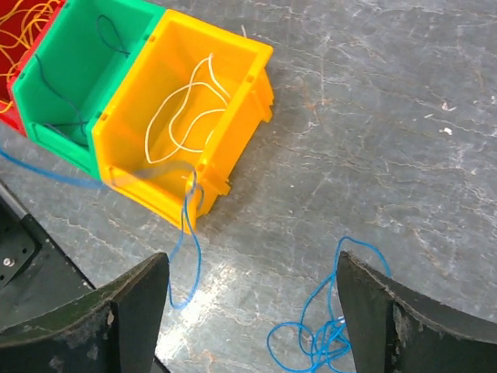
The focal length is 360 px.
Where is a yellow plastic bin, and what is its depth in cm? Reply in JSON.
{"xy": [181, 41], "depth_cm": 35.5}
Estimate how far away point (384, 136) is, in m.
0.35
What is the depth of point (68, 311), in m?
0.09
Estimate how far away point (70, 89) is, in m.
0.41
